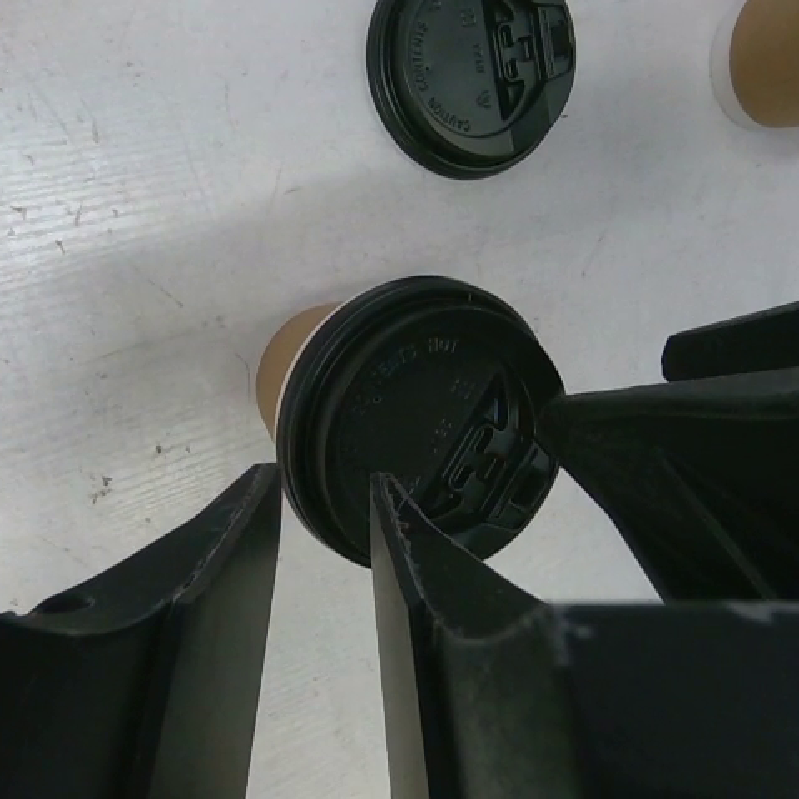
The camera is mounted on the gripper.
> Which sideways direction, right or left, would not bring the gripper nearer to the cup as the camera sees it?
left
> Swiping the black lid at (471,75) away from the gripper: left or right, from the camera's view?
right
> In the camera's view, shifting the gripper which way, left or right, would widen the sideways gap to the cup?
left
